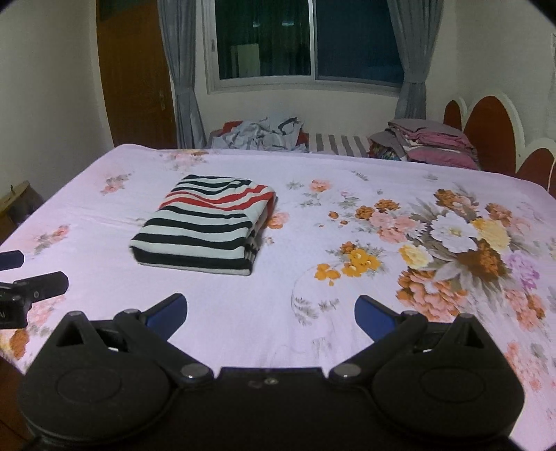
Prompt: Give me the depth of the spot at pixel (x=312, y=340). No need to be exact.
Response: roughly 300 mm

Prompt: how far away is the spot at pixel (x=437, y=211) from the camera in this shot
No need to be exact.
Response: roughly 520 mm

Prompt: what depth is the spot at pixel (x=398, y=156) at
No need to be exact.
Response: roughly 1209 mm

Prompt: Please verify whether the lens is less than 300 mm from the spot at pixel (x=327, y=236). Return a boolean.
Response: false

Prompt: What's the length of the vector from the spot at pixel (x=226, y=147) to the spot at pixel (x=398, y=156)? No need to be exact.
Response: roughly 990 mm

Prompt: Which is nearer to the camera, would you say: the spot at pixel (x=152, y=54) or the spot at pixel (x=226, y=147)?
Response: the spot at pixel (x=226, y=147)

